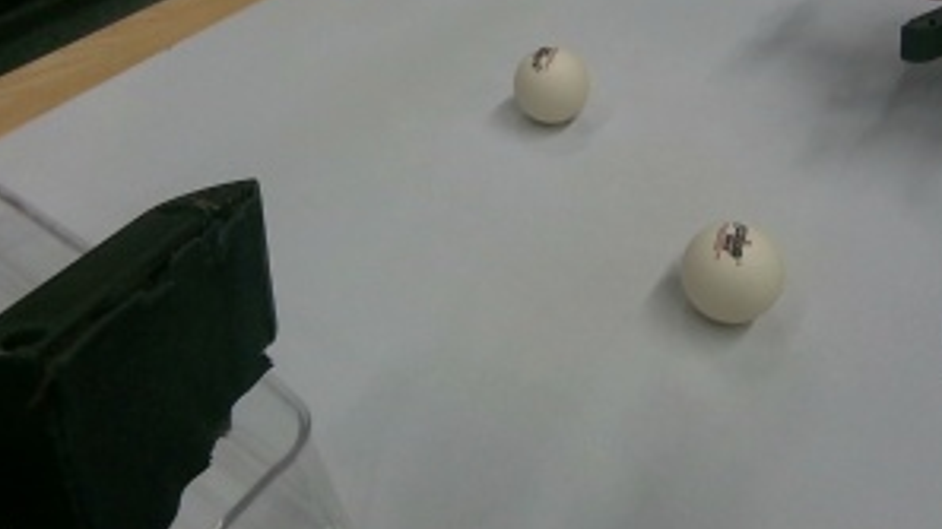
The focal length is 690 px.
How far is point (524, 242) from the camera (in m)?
0.31
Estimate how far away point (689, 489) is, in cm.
23.1
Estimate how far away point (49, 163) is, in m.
0.35
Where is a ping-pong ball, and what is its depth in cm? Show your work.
Position in the image: (731, 261)
Edge pixels: (695, 236), (767, 308)
Span in pixels = √((767 - 695)² + (308 - 236)²) = 102 px
True span ≈ 3.8 cm
Distance from the camera = focal length · true span / span in pixels = 690 · 3.8 / 102 = 25.7 cm
